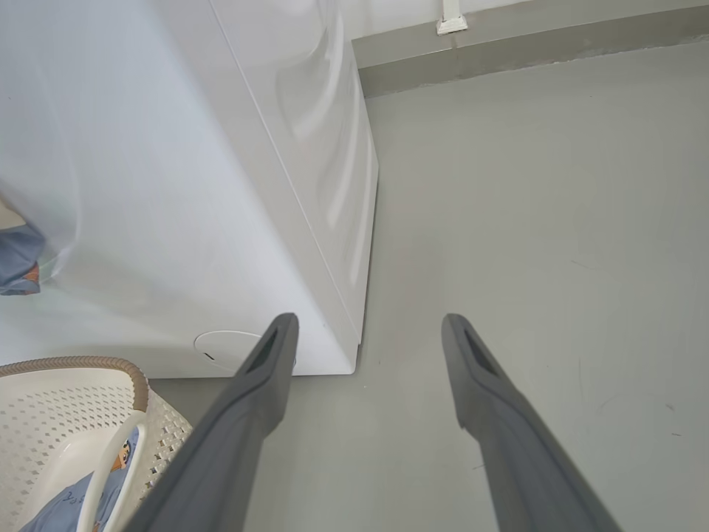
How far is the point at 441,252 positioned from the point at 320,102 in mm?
253

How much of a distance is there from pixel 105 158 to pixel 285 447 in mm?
316

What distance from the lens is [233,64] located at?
0.193 metres

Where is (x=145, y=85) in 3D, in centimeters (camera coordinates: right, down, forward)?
(-9.3, -8.1, 15.9)

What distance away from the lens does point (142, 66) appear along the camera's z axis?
0.500 feet

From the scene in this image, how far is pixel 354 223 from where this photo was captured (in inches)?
16.83

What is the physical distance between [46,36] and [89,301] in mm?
230

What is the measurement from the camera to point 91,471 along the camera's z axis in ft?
1.384

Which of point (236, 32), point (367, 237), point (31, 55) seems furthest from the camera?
point (367, 237)

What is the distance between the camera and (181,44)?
0.506 ft

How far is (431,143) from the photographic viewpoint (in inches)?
25.60

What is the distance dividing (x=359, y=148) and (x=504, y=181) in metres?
0.233

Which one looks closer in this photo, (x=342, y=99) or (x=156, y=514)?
(x=156, y=514)

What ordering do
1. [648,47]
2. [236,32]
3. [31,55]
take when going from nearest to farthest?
[31,55] → [236,32] → [648,47]

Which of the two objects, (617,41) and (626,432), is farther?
(617,41)

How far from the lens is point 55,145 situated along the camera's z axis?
20.3 cm

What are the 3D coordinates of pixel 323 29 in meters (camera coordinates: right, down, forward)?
(-0.030, -0.237, 0.356)

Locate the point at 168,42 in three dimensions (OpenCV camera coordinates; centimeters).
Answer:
(-7.8, -9.4, 14.8)

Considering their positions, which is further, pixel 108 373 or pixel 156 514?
pixel 108 373

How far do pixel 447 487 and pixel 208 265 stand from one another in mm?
275

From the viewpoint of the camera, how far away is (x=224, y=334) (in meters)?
0.334

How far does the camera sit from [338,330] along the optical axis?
0.338 metres

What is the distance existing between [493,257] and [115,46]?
42.8 cm
